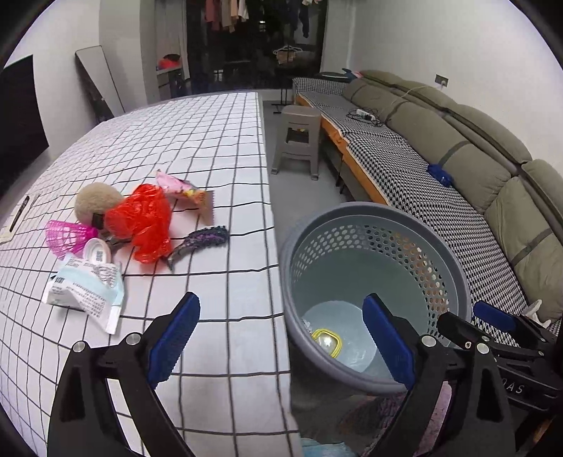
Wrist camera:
Estimate the distance between the camera and point (132, 307). Answer in m. -> 0.158 m.
how far is it point (182, 260) to point (212, 221)
Answer in m. -> 0.056 m.
Which is the far one, point (182, 260) or point (335, 75)? -> Point (335, 75).
